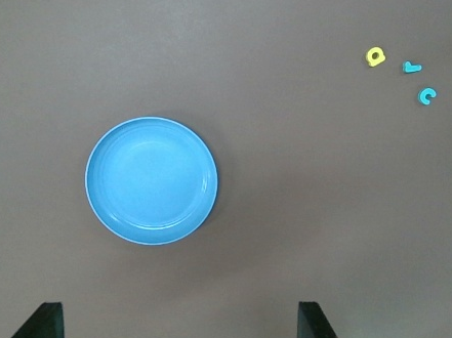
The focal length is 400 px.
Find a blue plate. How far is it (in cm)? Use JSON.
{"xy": [150, 170], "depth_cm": 61.1}
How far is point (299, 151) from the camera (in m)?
0.618
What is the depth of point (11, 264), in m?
0.639
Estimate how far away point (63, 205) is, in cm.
62.3
